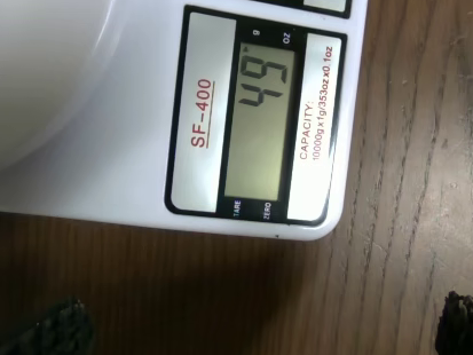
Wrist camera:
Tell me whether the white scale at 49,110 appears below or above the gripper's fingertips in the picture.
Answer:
above
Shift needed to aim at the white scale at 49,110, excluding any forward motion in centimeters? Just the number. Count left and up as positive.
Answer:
[+6.3, +4.6]
